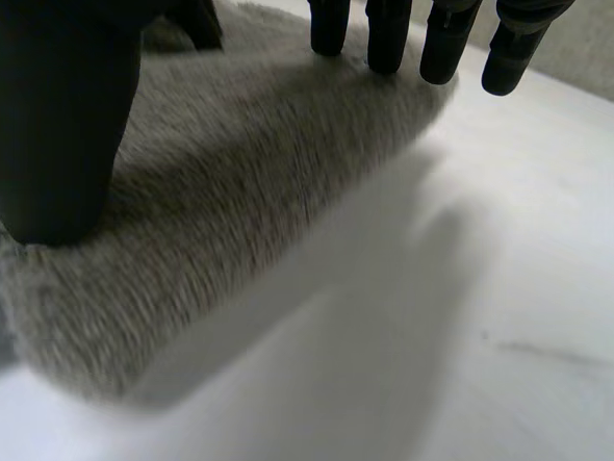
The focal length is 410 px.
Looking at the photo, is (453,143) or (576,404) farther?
(453,143)

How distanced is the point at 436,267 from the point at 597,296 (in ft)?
0.256

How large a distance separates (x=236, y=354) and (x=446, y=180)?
6.49 inches

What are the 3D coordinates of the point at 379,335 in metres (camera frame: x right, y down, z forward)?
(0.025, 0.036, 0.142)

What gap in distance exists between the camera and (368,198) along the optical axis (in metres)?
0.206

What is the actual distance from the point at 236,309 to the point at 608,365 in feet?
0.458

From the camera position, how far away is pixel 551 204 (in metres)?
0.242

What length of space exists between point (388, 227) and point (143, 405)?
0.124 meters

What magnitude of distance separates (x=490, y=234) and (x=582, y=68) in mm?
466

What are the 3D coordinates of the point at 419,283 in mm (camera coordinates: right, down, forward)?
(46, 21, 166)

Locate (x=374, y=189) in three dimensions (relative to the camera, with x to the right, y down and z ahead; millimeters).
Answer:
(35, -21, 213)

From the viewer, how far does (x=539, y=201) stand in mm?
241

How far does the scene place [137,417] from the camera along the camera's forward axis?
110 mm

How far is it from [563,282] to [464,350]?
7.7 cm

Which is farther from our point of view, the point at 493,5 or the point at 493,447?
the point at 493,5

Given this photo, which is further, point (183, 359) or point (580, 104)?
point (580, 104)

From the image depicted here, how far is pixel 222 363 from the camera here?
12.4 cm

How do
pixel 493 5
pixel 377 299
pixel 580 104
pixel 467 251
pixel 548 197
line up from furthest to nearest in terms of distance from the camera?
pixel 493 5, pixel 580 104, pixel 548 197, pixel 467 251, pixel 377 299

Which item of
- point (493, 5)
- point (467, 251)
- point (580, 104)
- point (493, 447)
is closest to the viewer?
point (493, 447)

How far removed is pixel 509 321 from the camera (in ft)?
0.527

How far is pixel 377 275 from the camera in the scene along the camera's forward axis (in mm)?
165

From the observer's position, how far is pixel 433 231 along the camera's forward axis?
19.6cm

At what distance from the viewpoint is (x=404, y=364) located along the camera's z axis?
0.444 ft
